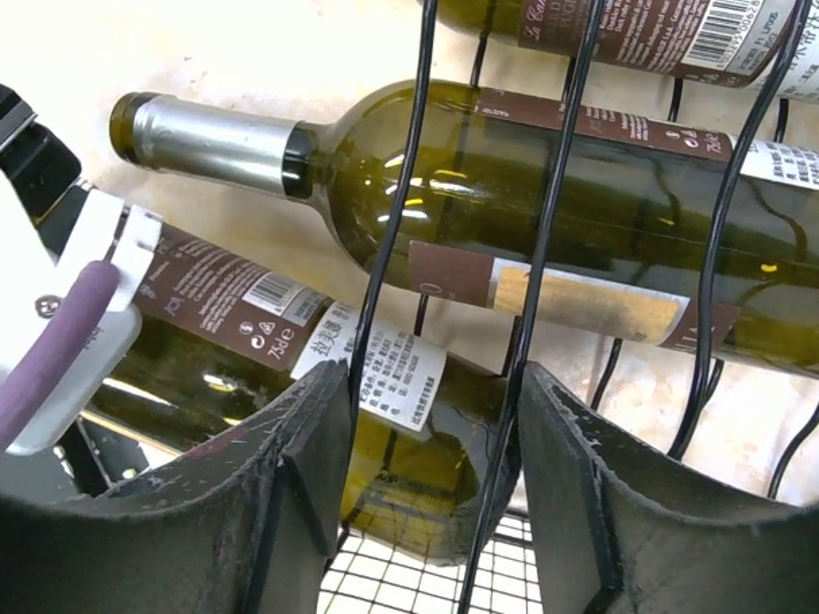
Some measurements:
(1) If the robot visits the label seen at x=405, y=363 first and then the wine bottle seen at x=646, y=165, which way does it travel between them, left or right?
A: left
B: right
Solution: B
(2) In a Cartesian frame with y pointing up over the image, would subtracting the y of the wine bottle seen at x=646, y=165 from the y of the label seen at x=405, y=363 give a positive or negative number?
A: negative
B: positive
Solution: A
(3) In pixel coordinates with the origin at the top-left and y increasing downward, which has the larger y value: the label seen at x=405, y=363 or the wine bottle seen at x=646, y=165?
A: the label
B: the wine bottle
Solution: A
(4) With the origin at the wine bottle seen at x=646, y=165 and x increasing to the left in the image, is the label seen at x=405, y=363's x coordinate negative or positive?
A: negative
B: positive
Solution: B
